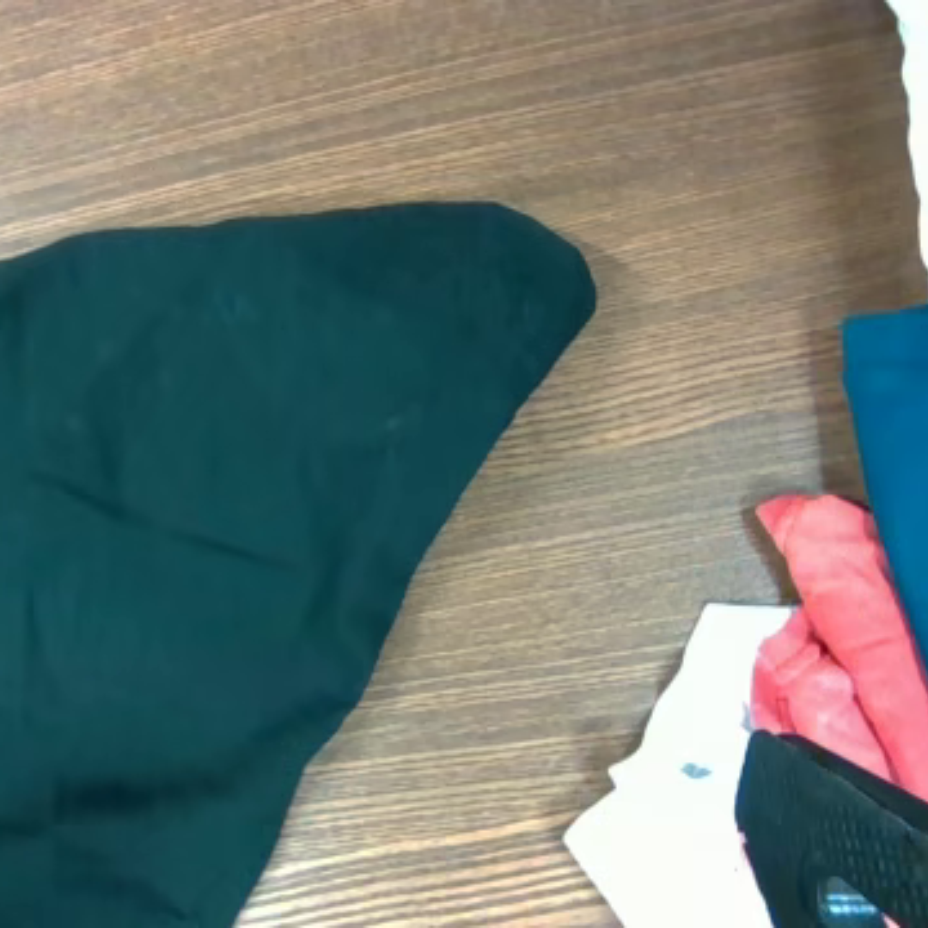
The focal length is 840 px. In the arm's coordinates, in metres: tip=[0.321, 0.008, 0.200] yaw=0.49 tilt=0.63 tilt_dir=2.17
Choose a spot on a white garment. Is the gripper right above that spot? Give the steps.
White garment: at (653, 841)
Going straight down, the gripper lands at: (402, 671)
Error right in the picture ≈ 0.082 m
Error up in the picture ≈ -0.054 m
Picture right, in the arm's axes = (cos(yaw), sin(yaw)) = (cos(0.49), sin(0.49)) = (0.882, 0.471)
Picture up, in the arm's axes = (-sin(yaw), cos(yaw)) = (-0.471, 0.882)
Move = error right × picture right + error up × picture up = 0.082 × (0.882, 0.471) + (-0.054) × (-0.471, 0.882) = (0.098, -0.009) m
Goal = tip + move = (0.321, 0.008) + (0.098, -0.009) = (0.419, -0.001) m
Distance to move = √(0.098² + (-0.009)²) = 0.098 m
Lined up (within 0.02 m)? 0.098 ≥ 0.02, so no
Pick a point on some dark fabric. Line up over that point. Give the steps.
Dark fabric: at (21, 501)
Going straight down, the gripper lands at: (402, 671)
Error right in the picture ≈ -0.147 m
Error up in the picture ≈ 0.062 m
Picture right, in the arm's axes = (cos(yaw), sin(yaw)) = (cos(0.49), sin(0.49)) = (0.882, 0.471)
Picture up, in the arm's axes = (-sin(yaw), cos(yaw)) = (-0.471, 0.882)
Move = error right × picture right + error up × picture up = -0.147 × (0.882, 0.471) + 0.062 × (-0.471, 0.882) = (-0.159, -0.015) m
Goal = tip + move = (0.321, 0.008) + (-0.159, -0.015) = (0.162, -0.007) m
Distance to move = √((-0.159)² + (-0.015)²) = 0.160 m
Lined up before the move (within 0.02 m)? 0.160 ≥ 0.02, so no
